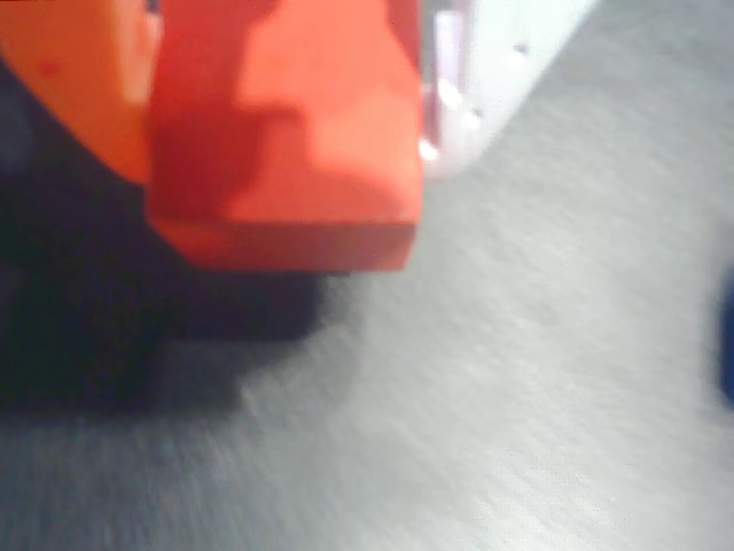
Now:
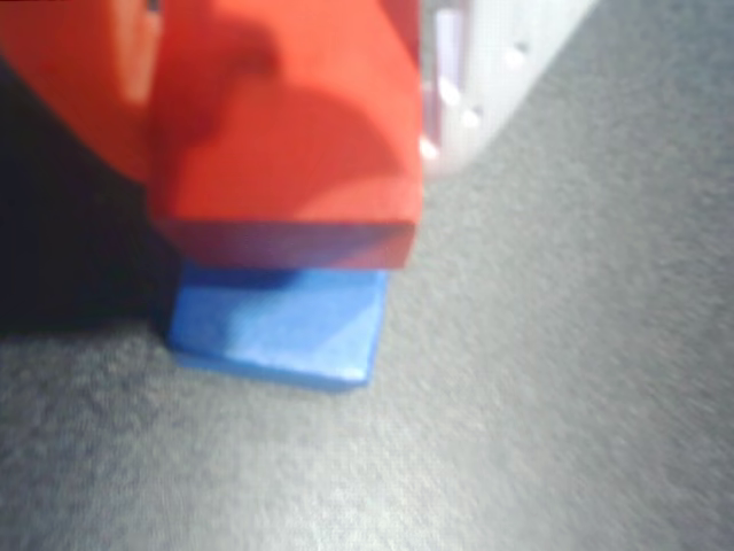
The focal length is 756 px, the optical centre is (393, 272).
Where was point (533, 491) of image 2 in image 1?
out of view
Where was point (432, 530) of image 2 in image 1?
out of view
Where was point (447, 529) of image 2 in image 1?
out of view
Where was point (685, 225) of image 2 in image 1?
out of view
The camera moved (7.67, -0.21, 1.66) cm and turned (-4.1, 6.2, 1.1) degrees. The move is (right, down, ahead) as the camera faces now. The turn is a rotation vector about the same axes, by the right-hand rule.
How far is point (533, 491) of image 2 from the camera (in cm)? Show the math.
Match in image 1: out of view, so can't triangulate
Depth by eye ≈ 8.4 cm
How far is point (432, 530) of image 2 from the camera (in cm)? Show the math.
Match in image 1: out of view, so can't triangulate
Depth by eye ≈ 8.1 cm
